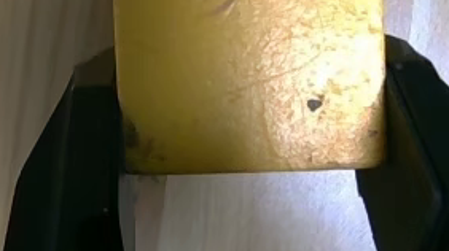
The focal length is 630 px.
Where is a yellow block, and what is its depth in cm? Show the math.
Location: (252, 34)
Edges: (117, 48), (383, 40)
Span in pixels = sqrt((383 - 117)**2 + (48 - 40)**2) = 266 px
Physical span ~ 4.2 cm
Distance from the camera = focal length * physical span / span in pixels = 630 * 4.2 / 266 = 9.9 cm
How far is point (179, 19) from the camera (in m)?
0.100
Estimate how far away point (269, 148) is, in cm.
9.9
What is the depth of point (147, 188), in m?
0.229
